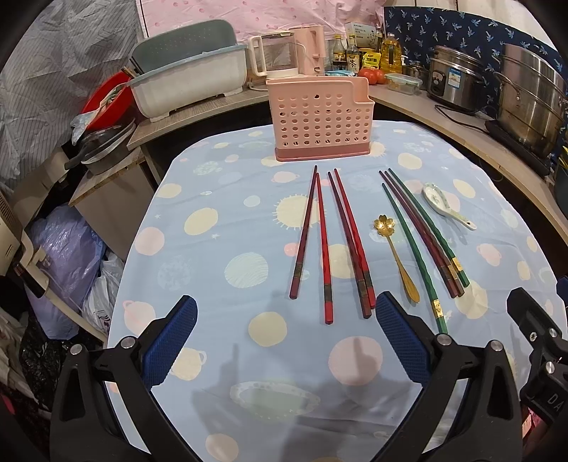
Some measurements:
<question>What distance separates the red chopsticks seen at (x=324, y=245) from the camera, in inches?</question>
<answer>10 in or so.</answer>
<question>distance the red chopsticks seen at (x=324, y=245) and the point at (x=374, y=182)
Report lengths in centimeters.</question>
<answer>I get 16 cm.</answer>
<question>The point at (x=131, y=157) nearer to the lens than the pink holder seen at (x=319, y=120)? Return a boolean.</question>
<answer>False</answer>
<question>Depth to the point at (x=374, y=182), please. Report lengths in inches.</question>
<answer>Its depth is about 13 in.</answer>
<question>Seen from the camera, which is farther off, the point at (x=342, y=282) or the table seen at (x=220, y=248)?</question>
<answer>The table seen at (x=220, y=248) is further away.</answer>
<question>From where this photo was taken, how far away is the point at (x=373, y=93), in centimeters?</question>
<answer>63 cm, roughly.</answer>
